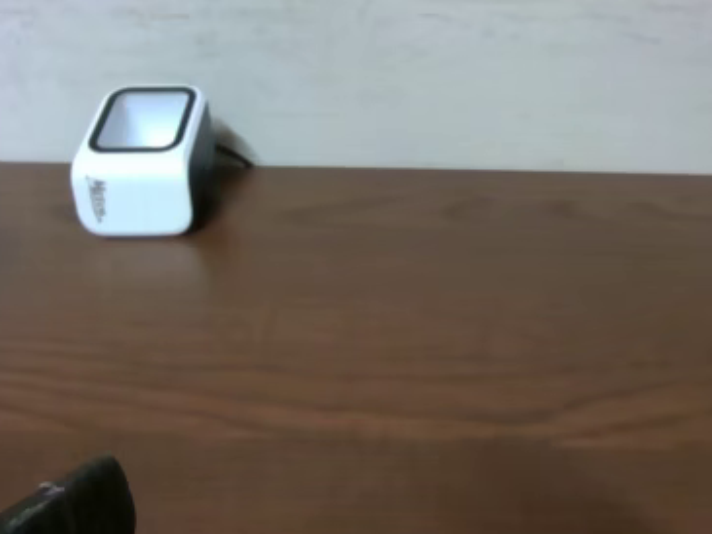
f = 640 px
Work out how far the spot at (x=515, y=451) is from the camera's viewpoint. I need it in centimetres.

30.8

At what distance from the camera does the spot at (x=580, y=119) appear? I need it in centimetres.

56.6

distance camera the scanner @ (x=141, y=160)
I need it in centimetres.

48.9

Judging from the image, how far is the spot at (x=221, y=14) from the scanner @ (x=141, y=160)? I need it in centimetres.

16.5

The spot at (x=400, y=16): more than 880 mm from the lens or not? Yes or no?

no

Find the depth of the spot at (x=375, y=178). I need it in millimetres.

598

